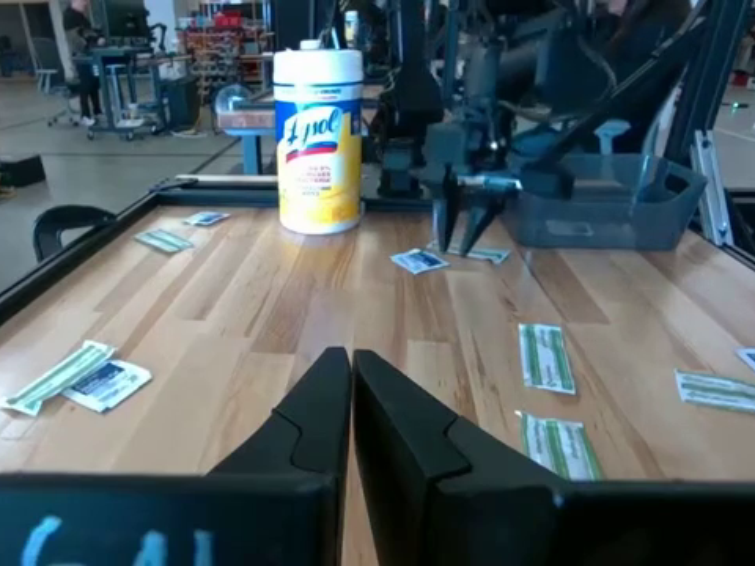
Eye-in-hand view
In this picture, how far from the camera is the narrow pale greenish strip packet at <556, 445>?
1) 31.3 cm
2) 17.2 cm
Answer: 1)
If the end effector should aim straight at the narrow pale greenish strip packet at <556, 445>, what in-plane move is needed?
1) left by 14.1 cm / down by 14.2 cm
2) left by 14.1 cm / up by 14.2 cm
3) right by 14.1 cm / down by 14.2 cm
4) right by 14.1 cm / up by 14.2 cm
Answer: 3)
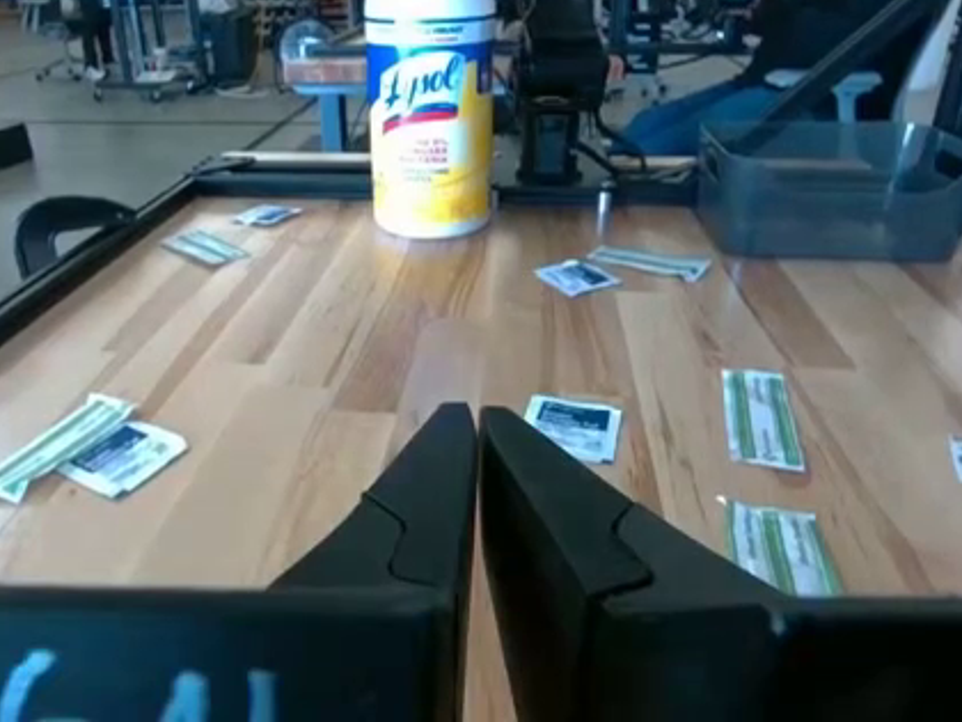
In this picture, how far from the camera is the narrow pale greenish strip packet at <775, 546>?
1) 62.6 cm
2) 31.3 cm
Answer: 2)
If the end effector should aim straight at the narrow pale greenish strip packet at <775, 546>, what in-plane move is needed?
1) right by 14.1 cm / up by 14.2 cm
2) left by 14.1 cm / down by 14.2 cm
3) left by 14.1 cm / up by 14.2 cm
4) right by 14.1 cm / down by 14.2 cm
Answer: 4)
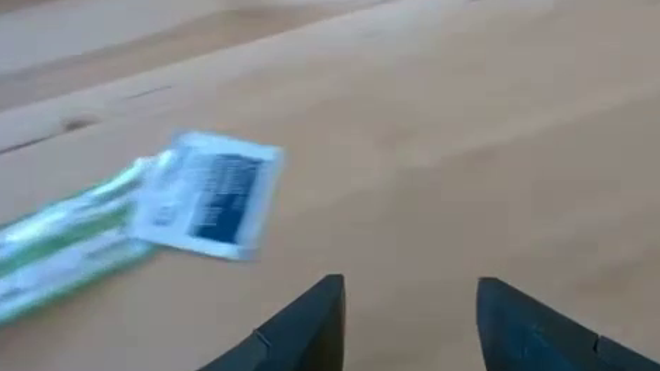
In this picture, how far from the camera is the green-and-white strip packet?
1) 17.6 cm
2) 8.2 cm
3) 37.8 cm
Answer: 1)
